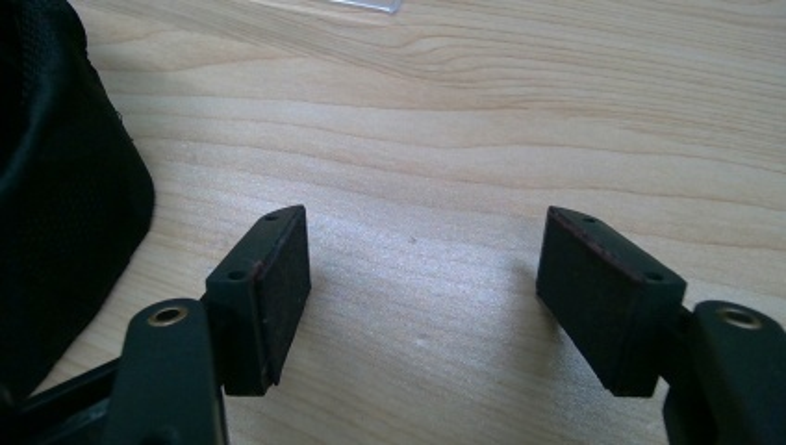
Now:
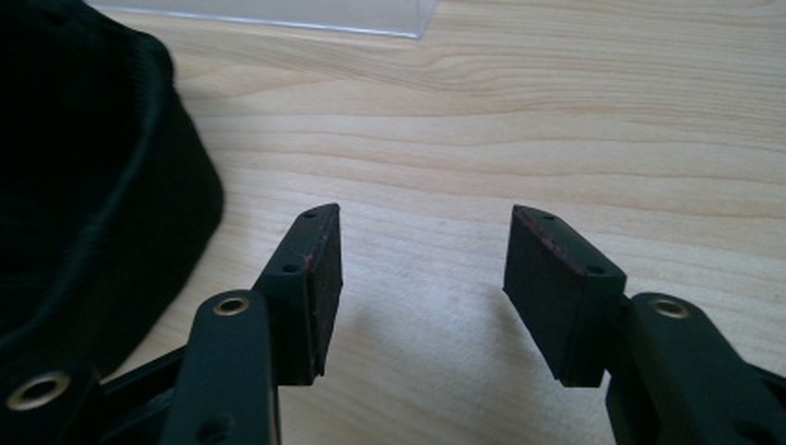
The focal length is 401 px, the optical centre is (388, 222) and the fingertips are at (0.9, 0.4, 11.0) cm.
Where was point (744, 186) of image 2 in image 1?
[742, 210]
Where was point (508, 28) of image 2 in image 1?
[495, 9]
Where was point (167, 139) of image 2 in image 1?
[68, 132]
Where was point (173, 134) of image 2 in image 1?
[79, 122]
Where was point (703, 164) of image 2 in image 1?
[700, 182]
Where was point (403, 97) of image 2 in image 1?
[373, 83]
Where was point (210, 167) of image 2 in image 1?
[137, 159]
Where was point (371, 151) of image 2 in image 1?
[335, 147]
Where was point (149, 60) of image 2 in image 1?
[41, 23]
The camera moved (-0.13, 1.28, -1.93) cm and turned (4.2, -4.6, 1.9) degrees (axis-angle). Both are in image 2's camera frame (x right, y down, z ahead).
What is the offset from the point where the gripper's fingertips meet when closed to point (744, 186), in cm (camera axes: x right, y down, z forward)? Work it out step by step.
Same point in image 1: (742, 210)
Lens distortion: small
Corrected for the turn = (742, 210) rotated by (-4.2, 4.6, -1.9) degrees = (803, 226)
Shift in x = 803 - 744 = 59 px
Pixels from centre = 803 - 388 = 415 px
Depth = (focal length * move right - pixels from centre * move ahead) / shift = (401 * (-0.13) - 415 * (-1.93)) / 59 = (-52.13 - (-800.95)) / 59 = 748.82 / 59 = 12.7 cm
Right of the camera = (x - centre x) * depth / focal length = (744 - 388) * 12.7 / 401 = 11.3 cm
Down from the camera = (y - centre y) * depth / focal length = (186 - 222) * 12.7 / 401 = -1.1 cm
From the fingertips = (right, down, depth) - fingertips = (11.3, -1.1, 12.7) - (0.9, 0.4, 11.0) = (10.4, -1.5, 1.7) cm
Would closing now pinch that exact spot? no
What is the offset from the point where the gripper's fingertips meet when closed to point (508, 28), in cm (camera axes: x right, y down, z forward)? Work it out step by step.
Same point in image 1: (495, 9)
Lens distortion: small
Corrected for the turn = (495, 9) rotated by (-4.2, 4.6, -1.9) degrees = (519, 37)
Shift in x = 519 - 508 = 11 px
Pixels from centre = 519 - 388 = 131 px
Depth = (focal length * move right - pixels from centre * move ahead) / shift = (401 * (-0.13) - 131 * (-1.93)) / 11 = (-52.13 - (-252.83)) / 11 = 200.7 / 11 = 18.2 cm
Right of the camera = (x - centre x) * depth / focal length = (508 - 388) * 18.2 / 401 = 5.4 cm
Down from the camera = (y - centre y) * depth / focal length = (28 - 222) * 18.2 / 401 = -8.8 cm
From the fingertips = (right, down, depth) - fingertips = (5.4, -8.8, 18.2) - (0.9, 0.4, 11.0) = (4.5, -9.2, 7.2) cm
Would closing now pinch that exact spot? no
